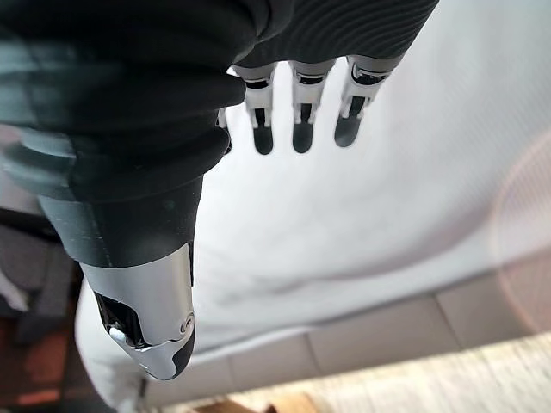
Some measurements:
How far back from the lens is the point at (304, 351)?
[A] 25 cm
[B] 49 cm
[B]
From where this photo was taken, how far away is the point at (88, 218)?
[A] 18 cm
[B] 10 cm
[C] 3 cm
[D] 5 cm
[D]
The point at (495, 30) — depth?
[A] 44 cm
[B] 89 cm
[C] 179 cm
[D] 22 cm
[D]
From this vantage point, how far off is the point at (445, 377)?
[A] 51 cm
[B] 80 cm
[A]
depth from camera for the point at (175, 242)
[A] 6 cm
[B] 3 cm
[A]
